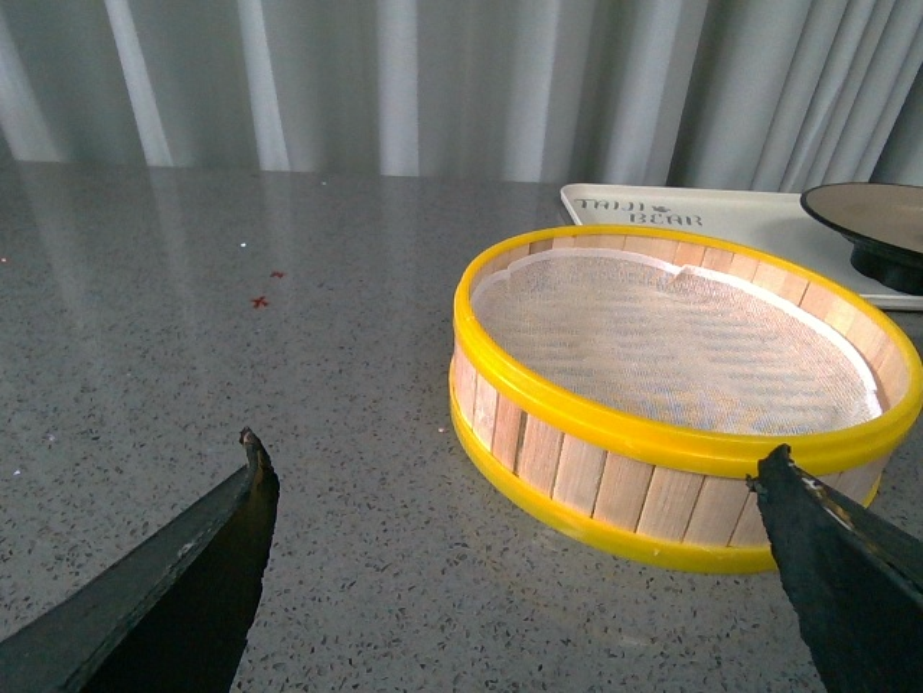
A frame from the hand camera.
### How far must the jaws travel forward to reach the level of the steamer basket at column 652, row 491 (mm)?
83

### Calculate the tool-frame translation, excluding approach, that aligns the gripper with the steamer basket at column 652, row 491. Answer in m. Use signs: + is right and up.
(0.063, -0.082)

